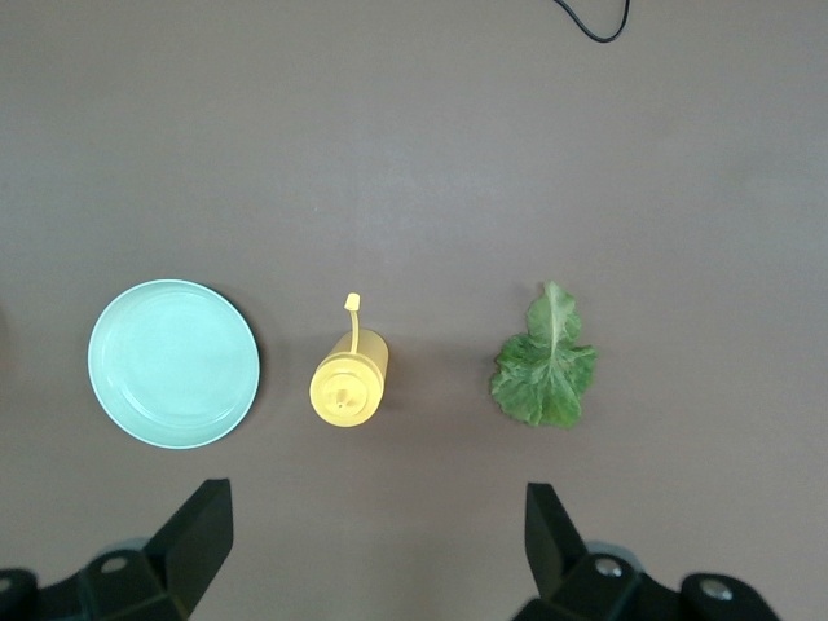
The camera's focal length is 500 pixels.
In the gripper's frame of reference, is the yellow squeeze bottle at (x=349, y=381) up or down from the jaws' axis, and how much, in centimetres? It's 2.8 centimetres down.
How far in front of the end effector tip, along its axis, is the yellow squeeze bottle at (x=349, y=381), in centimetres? Around 26.1 centimetres forward.
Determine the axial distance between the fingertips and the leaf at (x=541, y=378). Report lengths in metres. It's 0.409 metres.
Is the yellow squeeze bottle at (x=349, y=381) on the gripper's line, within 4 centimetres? No.
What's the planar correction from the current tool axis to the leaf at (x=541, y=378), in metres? It's 0.158 metres to the right and 0.064 metres down in the gripper's frame.
